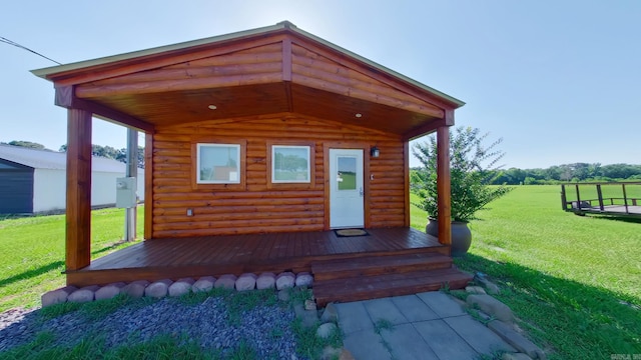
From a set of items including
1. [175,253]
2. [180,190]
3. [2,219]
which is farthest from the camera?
[2,219]

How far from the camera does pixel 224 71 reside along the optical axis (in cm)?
289

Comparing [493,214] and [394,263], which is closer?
[394,263]

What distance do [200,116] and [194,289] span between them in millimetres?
3159

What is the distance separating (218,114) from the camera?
167 inches

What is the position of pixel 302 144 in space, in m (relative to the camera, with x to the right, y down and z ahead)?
(-0.40, -0.82, 4.85)

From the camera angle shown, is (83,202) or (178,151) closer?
(83,202)

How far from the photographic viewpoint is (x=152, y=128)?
14.2ft

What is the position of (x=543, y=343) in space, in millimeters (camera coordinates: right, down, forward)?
(2053, 1508, 1941)

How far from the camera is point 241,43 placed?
9.50ft

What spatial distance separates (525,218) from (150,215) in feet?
41.6

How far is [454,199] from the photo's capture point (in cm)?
447

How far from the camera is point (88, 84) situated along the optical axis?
9.08 feet

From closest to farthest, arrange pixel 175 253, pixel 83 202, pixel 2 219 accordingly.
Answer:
pixel 83 202
pixel 175 253
pixel 2 219

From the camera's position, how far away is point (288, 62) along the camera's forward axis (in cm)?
291

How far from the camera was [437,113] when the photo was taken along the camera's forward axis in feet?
11.9

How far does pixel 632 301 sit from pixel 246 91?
5.88 meters

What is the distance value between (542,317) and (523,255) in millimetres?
2690

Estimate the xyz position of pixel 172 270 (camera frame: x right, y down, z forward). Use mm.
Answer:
(-2060, 1264, 2939)

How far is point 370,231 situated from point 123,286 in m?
4.20

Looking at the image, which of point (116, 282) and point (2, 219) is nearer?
point (116, 282)

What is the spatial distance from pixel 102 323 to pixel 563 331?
4732mm

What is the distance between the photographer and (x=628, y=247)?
4.75 meters
